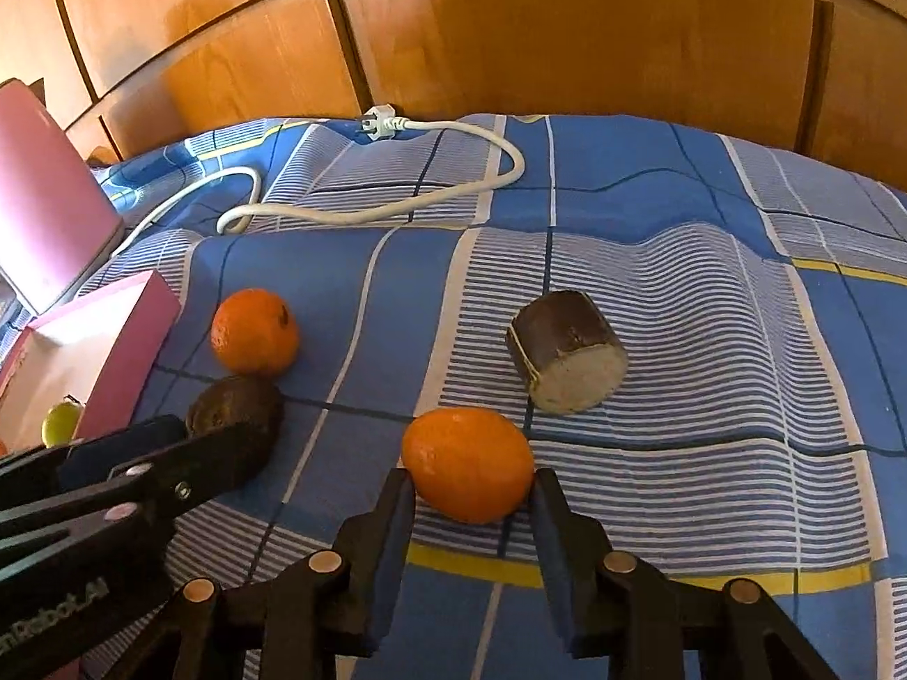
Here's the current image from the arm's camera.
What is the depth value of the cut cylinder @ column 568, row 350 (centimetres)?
Its depth is about 12.2cm.
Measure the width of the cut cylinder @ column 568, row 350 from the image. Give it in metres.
Just about 0.032m.
